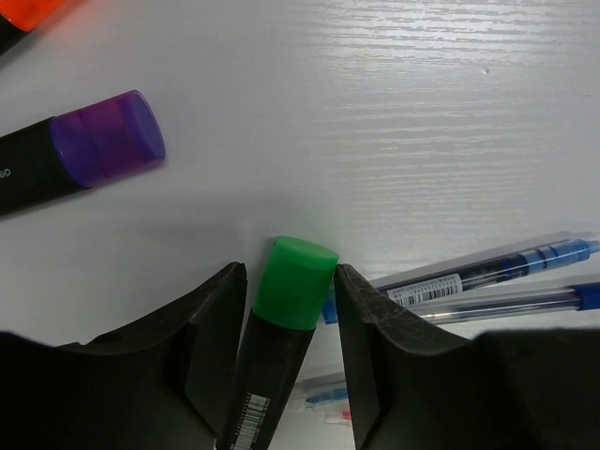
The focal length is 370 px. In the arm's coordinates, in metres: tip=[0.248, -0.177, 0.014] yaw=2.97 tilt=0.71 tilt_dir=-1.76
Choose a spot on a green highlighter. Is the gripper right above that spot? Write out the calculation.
Green highlighter: at (292, 281)
Where the gripper would land: (288, 270)
Offset right in the image ~ 0.002 m
Offset up in the image ~ -0.001 m
Image right, in the arm's axes = (cos(yaw), sin(yaw)) = (cos(2.97), sin(2.97)) = (-0.985, 0.171)
Image up, in the arm's axes = (-sin(yaw), cos(yaw)) = (-0.171, -0.985)
Move = offset right * image right + offset up * image up = 0.002 * (-0.985, 0.171) + (-0.001) * (-0.171, -0.985) = (-0.002, 0.001) m
Goal = tip + move = (0.248, -0.177) + (-0.002, 0.001) = (0.246, -0.176) m
Length of the move = sqrt((-0.002)**2 + 0.001**2) = 0.002 m
Lined up (within 0.02 m)? 0.002 < 0.02, so yes
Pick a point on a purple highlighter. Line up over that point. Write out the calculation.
Purple highlighter: at (94, 150)
Where the gripper would land: (288, 270)
Offset right in the image ~ -0.066 m
Offset up in the image ~ 0.047 m
Image right, in the arm's axes = (cos(yaw), sin(yaw)) = (cos(2.97), sin(2.97)) = (-0.985, 0.171)
Image up, in the arm's axes = (-sin(yaw), cos(yaw)) = (-0.171, -0.985)
Move = offset right * image right + offset up * image up = -0.066 * (-0.985, 0.171) + 0.047 * (-0.171, -0.985) = (0.057, -0.058) m
Goal = tip + move = (0.248, -0.177) + (0.057, -0.058) = (0.305, -0.235) m
Length of the move = sqrt(0.057**2 + (-0.058)**2) = 0.081 m
Lined up before moving (within 0.02 m)? 0.081 >= 0.02, so no
